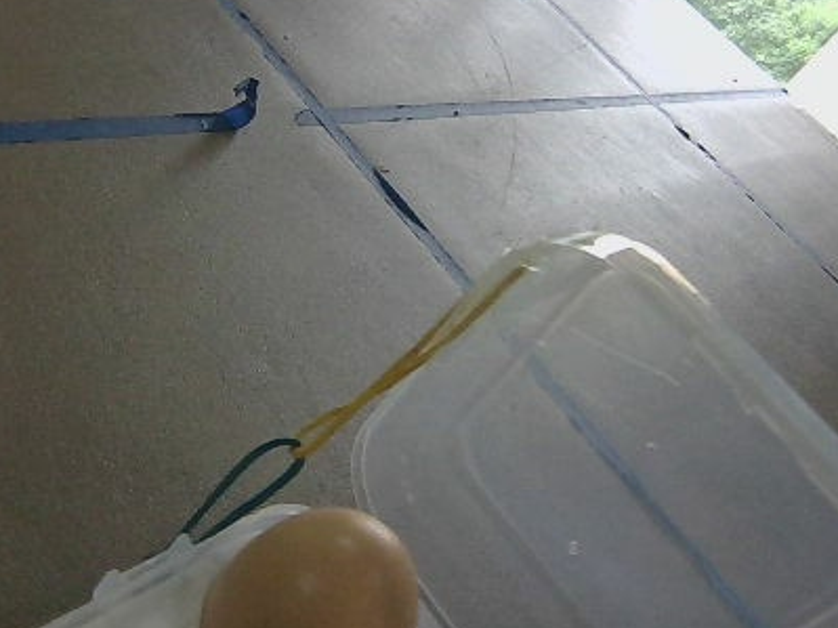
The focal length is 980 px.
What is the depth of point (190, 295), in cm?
32.2
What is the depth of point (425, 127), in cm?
51.4
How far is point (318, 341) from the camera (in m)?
0.342
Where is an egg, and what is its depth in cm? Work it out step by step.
Location: (311, 612)
Opposite edges: (202, 608), (416, 608)
Size in the image = 416 - 202 = 214 px
Real size ≈ 4.3 cm
Depth = focal length × real size / size in the image = 980 × 4.3 / 214 = 19.7 cm
